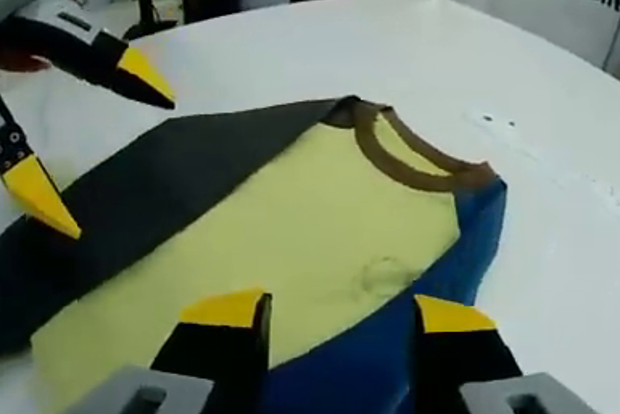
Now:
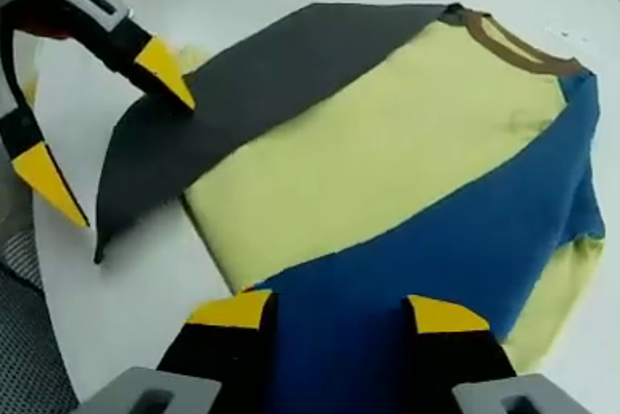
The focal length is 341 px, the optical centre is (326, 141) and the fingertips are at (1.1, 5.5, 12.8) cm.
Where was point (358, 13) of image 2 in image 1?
[224, 126]
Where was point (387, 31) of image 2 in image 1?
[253, 146]
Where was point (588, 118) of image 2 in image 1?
[484, 252]
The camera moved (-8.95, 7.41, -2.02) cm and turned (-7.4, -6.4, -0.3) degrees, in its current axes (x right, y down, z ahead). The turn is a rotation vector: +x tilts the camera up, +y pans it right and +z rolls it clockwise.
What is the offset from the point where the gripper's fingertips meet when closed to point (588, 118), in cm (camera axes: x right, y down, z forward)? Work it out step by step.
In image 1: (484, 252)
Lens distortion: too large to triangulate
Depth by eye ≈ 21.4 cm
Right of the camera ≈ 21.0 cm
Down from the camera ≈ -1.9 cm
From the fingertips = (right, down, depth) - fingertips = (21.0, -1.9, 21.4) - (1.1, 5.5, 12.8) = (19.9, -7.4, 8.6) cm
Between the fingers? no
